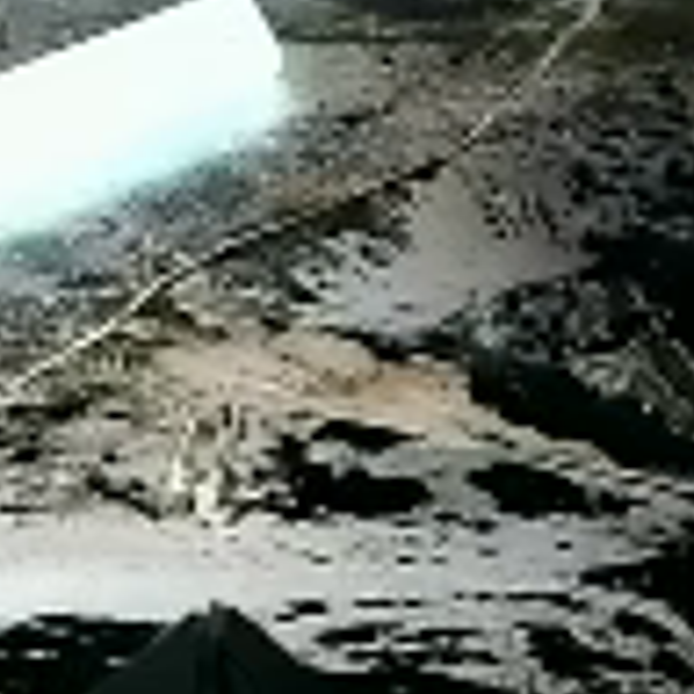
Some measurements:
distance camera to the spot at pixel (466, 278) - 0.49 meters
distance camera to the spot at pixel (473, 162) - 0.51 meters
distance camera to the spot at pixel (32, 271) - 0.47 meters
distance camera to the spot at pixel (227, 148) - 0.50 meters
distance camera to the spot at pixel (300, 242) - 0.49 meters
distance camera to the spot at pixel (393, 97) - 0.52 meters
